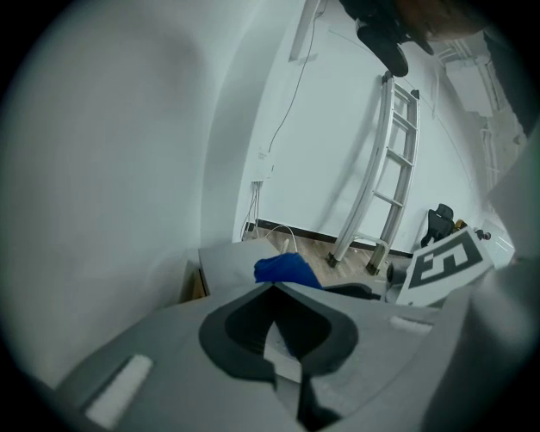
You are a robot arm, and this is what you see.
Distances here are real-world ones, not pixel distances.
| the spot at (x=234, y=171) → the spot at (x=367, y=224) length | 60.0 inches |
| the spot at (x=367, y=224) depth estimate | 49.6 inches |
| the spot at (x=264, y=222) z distance from camera | 48.5 inches |
